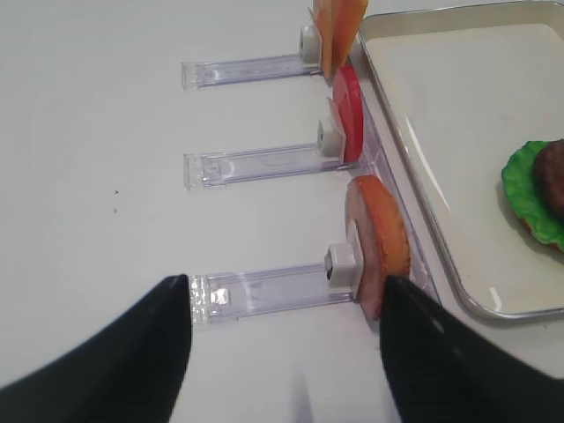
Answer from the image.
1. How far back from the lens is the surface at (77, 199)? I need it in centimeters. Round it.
40 centimeters.
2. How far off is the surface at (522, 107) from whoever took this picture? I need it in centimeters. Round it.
42 centimeters.
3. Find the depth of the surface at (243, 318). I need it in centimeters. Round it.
33 centimeters.
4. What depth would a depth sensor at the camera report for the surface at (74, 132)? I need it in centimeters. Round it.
45 centimeters.
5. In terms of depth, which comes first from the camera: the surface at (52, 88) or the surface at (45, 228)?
The surface at (45, 228).
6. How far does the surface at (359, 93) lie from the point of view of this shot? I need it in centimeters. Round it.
35 centimeters.
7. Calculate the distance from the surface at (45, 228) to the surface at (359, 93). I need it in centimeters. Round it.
30 centimeters.
